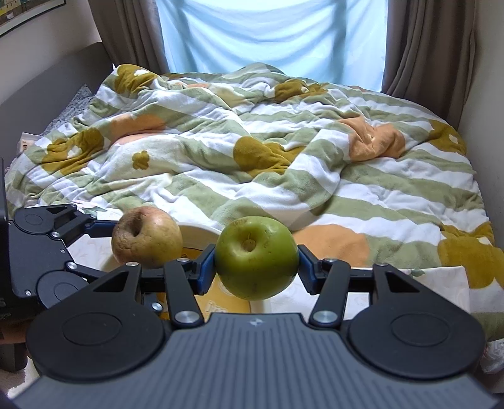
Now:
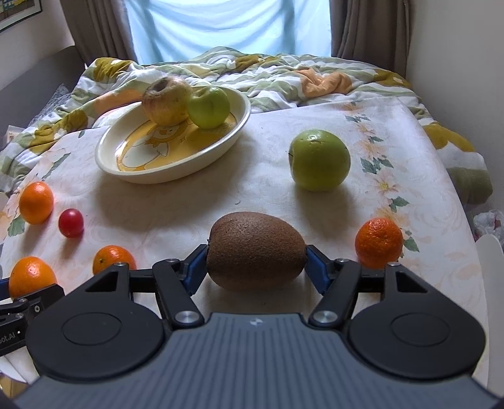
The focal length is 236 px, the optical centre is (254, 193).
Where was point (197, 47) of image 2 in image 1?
[235, 59]
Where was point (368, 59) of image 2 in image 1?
[422, 100]
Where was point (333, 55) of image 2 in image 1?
[384, 89]
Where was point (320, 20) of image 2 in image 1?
[374, 45]
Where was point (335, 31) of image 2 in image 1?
[389, 62]
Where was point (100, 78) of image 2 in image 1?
[121, 90]
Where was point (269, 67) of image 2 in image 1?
[313, 104]
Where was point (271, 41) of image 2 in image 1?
[317, 61]
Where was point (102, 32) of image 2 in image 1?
[130, 31]
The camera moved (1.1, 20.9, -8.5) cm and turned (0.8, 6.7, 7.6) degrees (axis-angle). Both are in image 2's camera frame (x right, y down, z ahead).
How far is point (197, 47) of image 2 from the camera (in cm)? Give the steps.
In image 1: (235, 59)
Lens distortion: too large to triangulate
Depth by eye ~ 130.6 cm
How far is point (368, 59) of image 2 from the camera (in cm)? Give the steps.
In image 1: (422, 100)
Lens distortion: too large to triangulate
Depth by eye ~ 107.9 cm
